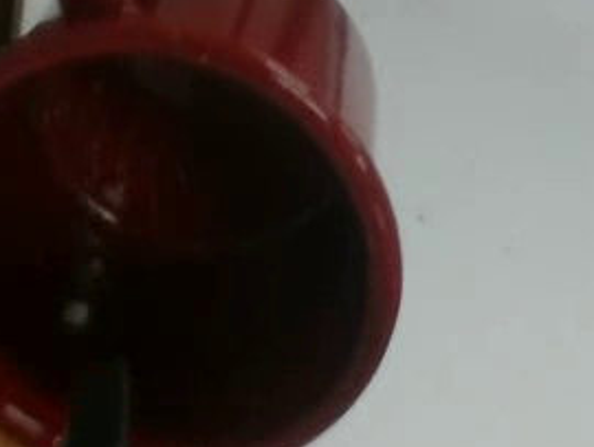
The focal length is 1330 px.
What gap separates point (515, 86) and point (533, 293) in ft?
0.35

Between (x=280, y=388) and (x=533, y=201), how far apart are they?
0.33 metres

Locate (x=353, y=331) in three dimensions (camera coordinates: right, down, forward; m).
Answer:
(0.011, 0.021, 0.262)

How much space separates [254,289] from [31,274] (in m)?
0.05

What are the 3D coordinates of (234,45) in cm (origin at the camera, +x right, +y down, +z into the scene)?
(-1.1, -3.2, 23.4)

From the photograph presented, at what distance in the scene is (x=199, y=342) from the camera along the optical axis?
312 millimetres

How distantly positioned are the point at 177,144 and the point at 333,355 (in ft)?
0.27

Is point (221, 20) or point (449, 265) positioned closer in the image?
point (221, 20)

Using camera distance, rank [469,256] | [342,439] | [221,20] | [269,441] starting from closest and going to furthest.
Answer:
[221,20] < [269,441] < [342,439] < [469,256]

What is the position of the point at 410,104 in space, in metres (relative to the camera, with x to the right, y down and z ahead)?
(0.051, -0.053, 0.599)

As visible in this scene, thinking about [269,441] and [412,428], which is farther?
[412,428]

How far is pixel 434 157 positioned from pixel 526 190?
4.2cm

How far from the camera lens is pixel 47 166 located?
12.49 inches

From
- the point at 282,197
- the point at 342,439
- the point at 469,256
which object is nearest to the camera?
the point at 282,197

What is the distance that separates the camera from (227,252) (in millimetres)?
330

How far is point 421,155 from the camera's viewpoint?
58.6 cm

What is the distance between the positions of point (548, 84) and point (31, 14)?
9.40 inches

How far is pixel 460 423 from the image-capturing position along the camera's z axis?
525mm

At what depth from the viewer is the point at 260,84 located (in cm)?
23.4

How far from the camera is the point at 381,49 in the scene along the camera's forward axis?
61.2 cm

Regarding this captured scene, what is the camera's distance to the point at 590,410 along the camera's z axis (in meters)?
0.54

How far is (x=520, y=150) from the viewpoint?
60.0 centimetres

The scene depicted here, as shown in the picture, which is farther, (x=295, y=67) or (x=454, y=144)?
(x=454, y=144)
